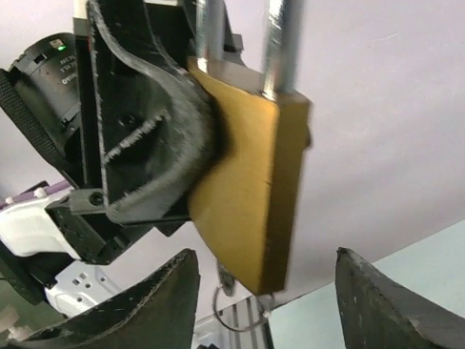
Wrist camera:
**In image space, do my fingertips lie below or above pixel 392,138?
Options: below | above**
below

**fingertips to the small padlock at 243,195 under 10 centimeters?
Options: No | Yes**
Yes

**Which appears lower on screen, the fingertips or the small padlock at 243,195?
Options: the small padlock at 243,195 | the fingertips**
the fingertips

